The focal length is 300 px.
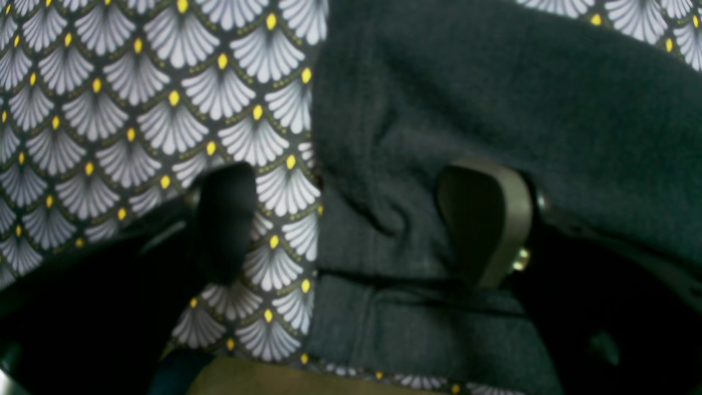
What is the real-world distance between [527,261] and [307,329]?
4.40 inches

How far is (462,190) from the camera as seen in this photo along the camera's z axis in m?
0.091

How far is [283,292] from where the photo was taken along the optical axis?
149 millimetres

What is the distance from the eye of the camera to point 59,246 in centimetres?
15.2

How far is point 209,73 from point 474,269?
0.136 m

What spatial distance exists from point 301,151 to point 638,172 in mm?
135

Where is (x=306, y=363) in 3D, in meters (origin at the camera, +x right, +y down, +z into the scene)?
(-0.026, 0.084, 0.154)

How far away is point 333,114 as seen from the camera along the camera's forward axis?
13.0 centimetres

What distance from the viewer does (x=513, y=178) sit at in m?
0.073

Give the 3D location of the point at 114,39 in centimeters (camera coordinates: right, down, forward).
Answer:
(-11.2, -7.4, 13.5)

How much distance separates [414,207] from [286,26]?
0.320 ft

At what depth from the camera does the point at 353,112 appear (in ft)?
0.418

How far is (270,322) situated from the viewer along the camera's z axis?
0.152 m

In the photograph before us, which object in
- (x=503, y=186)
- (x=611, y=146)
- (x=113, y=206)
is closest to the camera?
(x=503, y=186)

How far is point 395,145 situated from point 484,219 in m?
0.061

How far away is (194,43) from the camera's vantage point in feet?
0.439

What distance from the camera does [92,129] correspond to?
0.142m

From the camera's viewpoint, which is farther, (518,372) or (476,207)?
(518,372)

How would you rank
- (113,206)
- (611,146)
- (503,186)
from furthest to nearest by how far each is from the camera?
(113,206), (611,146), (503,186)

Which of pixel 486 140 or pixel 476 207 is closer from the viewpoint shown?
pixel 476 207

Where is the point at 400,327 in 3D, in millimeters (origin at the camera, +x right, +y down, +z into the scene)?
(21, 60, 142)
